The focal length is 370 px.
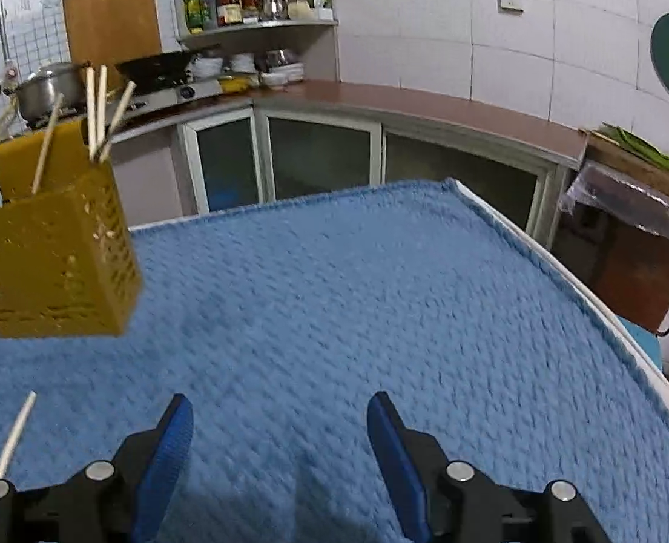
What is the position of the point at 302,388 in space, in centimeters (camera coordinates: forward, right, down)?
(23.0, -1.9, 7.5)

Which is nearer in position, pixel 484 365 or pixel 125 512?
pixel 125 512

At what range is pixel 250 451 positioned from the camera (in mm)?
190

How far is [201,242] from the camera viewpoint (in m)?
0.381

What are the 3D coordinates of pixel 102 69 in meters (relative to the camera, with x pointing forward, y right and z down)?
(0.225, -0.177, -0.169)

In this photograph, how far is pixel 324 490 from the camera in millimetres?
172

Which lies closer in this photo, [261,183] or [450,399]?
[450,399]

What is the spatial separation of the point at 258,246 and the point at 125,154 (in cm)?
94.2

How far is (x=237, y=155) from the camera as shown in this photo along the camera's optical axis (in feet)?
4.341

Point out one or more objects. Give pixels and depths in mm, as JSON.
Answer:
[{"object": "loose chopstick", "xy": [14, 436], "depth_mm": 163}, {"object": "holder", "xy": [46, 261], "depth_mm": 213}]

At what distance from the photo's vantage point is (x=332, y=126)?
1124mm

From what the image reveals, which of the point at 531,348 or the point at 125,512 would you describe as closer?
the point at 125,512

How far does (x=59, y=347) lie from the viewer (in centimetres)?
24.3

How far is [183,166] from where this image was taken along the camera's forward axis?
1.187 meters

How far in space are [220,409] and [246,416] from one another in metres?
0.018

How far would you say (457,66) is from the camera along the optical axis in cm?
127.8

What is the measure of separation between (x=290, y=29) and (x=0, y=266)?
187.0 centimetres

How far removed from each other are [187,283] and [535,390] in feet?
0.992
